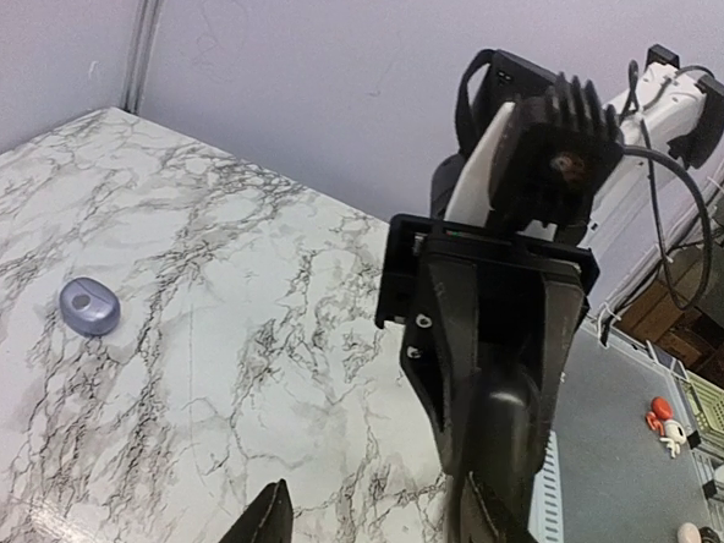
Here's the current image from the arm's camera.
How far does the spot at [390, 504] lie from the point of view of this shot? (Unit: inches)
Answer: 12.2 in
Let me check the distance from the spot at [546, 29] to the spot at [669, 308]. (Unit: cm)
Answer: 274.1 cm
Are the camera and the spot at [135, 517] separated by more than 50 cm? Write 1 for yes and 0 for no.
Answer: 0
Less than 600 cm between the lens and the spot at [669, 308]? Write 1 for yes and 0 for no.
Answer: 1
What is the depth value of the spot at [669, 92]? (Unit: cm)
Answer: 27.6 cm
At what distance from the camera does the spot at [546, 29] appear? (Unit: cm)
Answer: 49.8 cm
